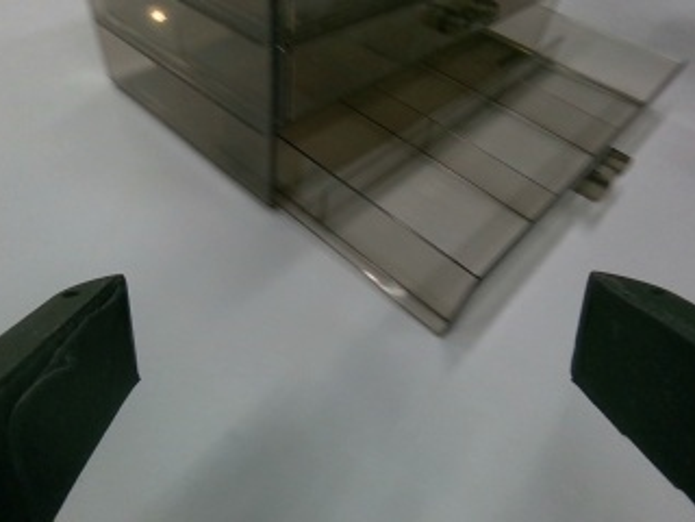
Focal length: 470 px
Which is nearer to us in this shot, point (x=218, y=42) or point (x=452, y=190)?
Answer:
Point (x=218, y=42).
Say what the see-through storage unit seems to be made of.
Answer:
Tinted clear plastic
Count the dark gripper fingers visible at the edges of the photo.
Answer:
There are two gripper fingers.
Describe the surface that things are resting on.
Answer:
A plain, whitish flat surface
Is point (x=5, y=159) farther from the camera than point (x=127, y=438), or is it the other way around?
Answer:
Point (x=5, y=159).
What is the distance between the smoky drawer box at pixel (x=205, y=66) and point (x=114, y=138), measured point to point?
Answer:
5.9cm.
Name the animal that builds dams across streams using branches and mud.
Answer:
The beaver
